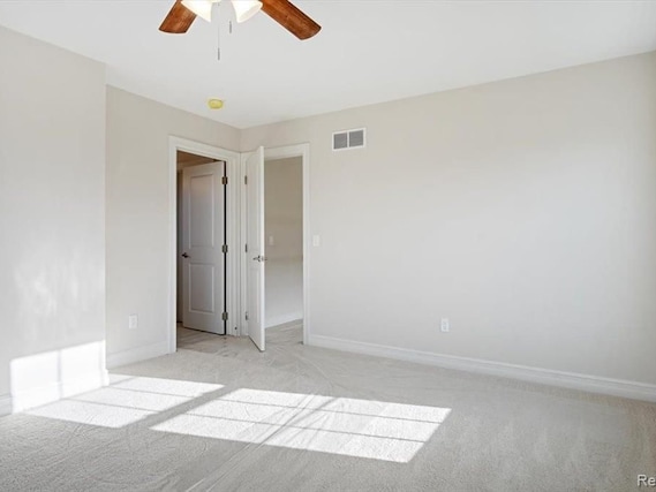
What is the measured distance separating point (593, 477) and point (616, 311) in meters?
1.44

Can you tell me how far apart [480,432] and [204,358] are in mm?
2593

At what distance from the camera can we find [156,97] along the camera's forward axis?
13.0 ft

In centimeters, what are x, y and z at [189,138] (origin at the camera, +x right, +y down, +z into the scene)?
(-145, -112, 439)

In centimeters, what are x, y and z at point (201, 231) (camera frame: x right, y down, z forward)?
(-157, -19, 519)

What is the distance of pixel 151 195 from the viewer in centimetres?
401

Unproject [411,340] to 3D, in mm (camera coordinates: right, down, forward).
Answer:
(777, 883, 3840)

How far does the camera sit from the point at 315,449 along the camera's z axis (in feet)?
7.31

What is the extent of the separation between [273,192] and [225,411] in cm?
347

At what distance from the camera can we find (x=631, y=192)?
2.88 meters

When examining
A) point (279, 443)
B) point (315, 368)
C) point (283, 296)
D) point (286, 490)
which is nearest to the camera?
point (286, 490)

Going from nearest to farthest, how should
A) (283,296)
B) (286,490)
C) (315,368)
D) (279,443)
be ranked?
(286,490) → (279,443) → (315,368) → (283,296)

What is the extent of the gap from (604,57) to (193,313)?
496 centimetres

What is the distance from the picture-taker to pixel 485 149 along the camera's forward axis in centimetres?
345

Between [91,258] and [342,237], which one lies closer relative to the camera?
[91,258]

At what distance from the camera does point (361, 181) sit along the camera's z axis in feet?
13.5

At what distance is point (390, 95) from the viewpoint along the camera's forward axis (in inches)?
149

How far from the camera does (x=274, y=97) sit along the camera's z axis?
3899 millimetres

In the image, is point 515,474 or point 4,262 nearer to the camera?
point 515,474

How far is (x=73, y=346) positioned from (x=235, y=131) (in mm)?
2913

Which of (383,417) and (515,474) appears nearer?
(515,474)

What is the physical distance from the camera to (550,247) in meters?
3.17

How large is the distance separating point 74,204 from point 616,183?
3942 mm
